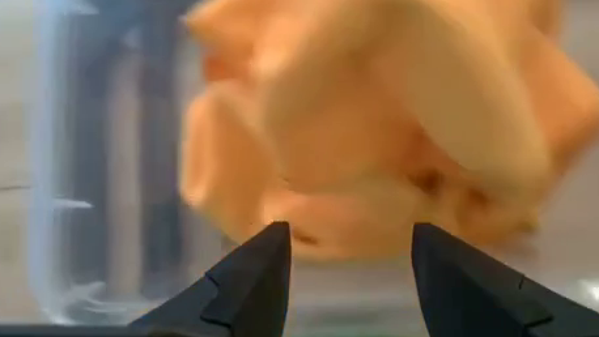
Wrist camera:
The range from the camera to point x=72, y=332 is 3.5 centimeters.
From the viewpoint of this photo, point x=559, y=135 is 16.8 centimeters away.
The image puts point x=58, y=136 at a depth of 33.2 centimeters.
Seen from the camera, point x=585, y=257 lies at a depth of 26.4 centimeters.
